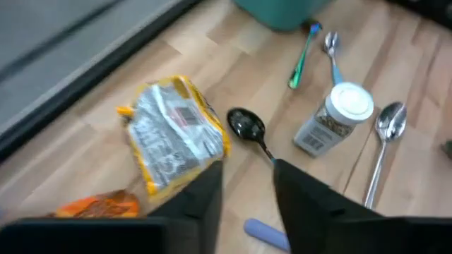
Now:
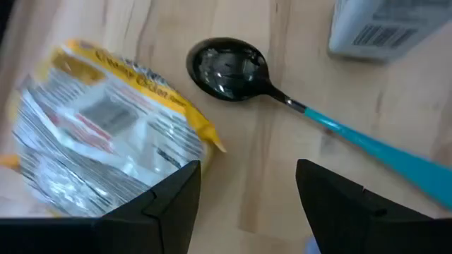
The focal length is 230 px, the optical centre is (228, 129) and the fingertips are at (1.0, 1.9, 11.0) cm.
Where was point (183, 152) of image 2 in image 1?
[214, 147]
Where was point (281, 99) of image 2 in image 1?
[264, 148]
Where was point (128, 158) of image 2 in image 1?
[190, 137]
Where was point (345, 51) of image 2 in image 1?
[298, 142]
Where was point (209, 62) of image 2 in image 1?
[236, 117]
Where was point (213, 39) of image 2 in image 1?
[243, 109]
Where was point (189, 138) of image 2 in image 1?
[219, 143]
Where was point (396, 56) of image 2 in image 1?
[319, 156]
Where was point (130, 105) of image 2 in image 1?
[197, 116]
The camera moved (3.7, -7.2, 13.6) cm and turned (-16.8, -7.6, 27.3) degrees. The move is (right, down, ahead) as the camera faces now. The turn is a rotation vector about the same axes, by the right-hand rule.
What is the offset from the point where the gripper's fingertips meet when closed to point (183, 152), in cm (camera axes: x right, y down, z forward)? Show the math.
In image 1: (214, 147)
Lens distortion: small
With the camera's turn undone = (214, 147) rotated by (16.8, 7.6, -27.3) degrees = (238, 78)
Shift in y = 78 - 152 = -74 px
Pixels from centre = 78 - 129 = -51 px
Depth = (focal length * move down - pixels from centre * move ahead) / shift = (230 * (-7.2) - (-51) * 13.6) / (-74) = (-1656 - (-693.6)) / (-74) = -962.4 / (-74) = 13.0 cm
Right of the camera = (x - centre x) * depth / focal length = (183 - 228) * 13.0 / 230 = -2.5 cm
Down from the camera = (y - centre y) * depth / focal length = (152 - 129) * 13.0 / 230 = 1.3 cm
From the fingertips = (right, down, depth) - fingertips = (-2.5, 1.3, 13.0) - (1.0, 1.9, 11.0) = (-3.5, -0.6, 2.0) cm
Would closing now pinch that exact spot? no
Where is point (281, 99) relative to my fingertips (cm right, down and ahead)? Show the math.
In image 1: (264, 148)
Lens distortion: small
With the camera's turn undone = (264, 148) rotated by (16.8, 7.6, -27.3) degrees = (285, 54)
Shift in y = 54 - 99 = -45 px
Pixels from centre = 54 - 129 = -75 px
Depth = (focal length * move down - pixels from centre * move ahead) / shift = (230 * (-7.2) - (-75) * 13.6) / (-45) = (-1656 - (-1020)) / (-45) = -636 / (-45) = 14.1 cm
Right of the camera = (x - centre x) * depth / focal length = (281 - 228) * 14.1 / 230 = 3.2 cm
Down from the camera = (y - centre y) * depth / focal length = (99 - 129) * 14.1 / 230 = -1.8 cm
From the fingertips = (right, down, depth) - fingertips = (3.2, -1.8, 14.1) - (1.0, 1.9, 11.0) = (2.2, -3.7, 3.1) cm
Would closing now pinch that exact spot? no
